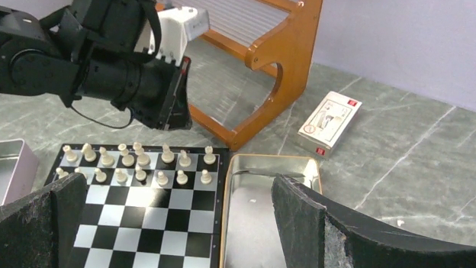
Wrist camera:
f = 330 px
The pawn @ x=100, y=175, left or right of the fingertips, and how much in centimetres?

left 13.1 cm

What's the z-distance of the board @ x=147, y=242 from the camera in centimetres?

approximately 43.2 cm

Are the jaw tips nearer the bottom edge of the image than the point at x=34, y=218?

no

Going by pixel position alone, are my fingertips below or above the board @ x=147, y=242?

above

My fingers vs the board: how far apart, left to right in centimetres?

left 5.1 cm

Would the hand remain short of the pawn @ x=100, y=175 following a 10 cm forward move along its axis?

yes

